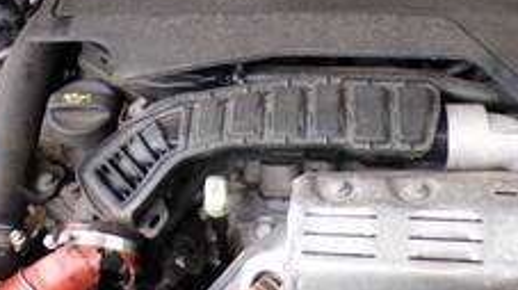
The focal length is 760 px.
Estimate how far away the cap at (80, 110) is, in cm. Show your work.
Endpoints: (44, 113), (118, 113)
Actual size: about 6.7 cm
Size in the image = 118 - 44 = 74 px
Distance = focal length * actual size / size in the image = 760 * 6.7 / 74 = 68.8 cm
